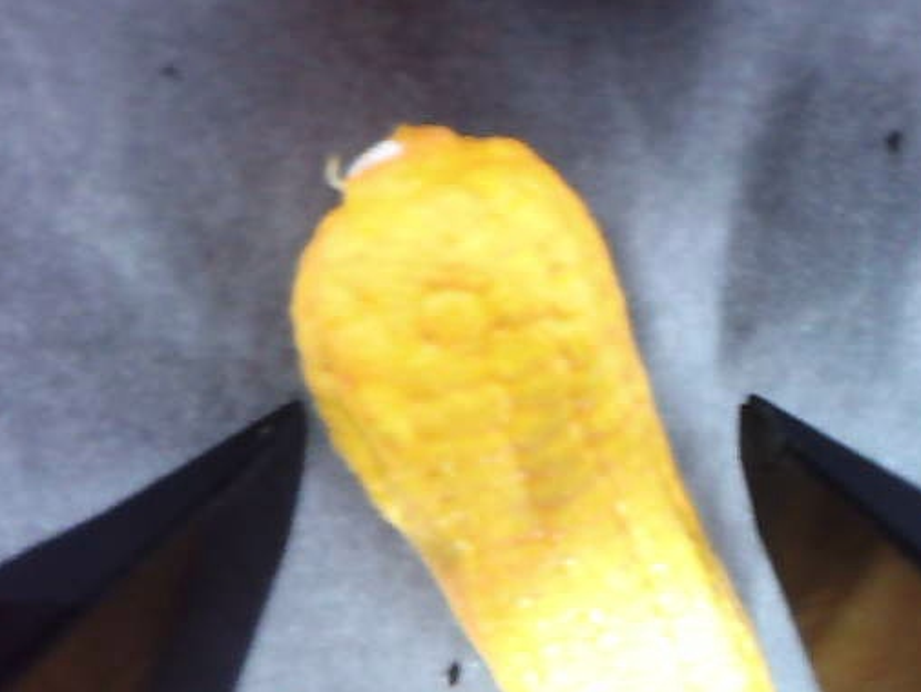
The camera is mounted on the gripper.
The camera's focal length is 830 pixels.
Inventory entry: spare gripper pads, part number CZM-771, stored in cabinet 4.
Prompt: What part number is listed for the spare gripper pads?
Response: The part number listed for the spare gripper pads is CZM-771.

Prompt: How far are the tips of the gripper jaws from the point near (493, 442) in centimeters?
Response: roughly 3.4 cm

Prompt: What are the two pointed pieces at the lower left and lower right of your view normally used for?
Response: They are gripper fingers, used for grasping and holding objects.

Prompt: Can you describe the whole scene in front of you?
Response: A long, bumpy yellow-orange object lies on a greyish surface with a few small dark specks. Its rounded end points toward the top of the view, and the rest runs off the bottom edge. Two dark, pointed gripper fingers reach in from either side.

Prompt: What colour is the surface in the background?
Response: Greyish, with a purple-blue tint

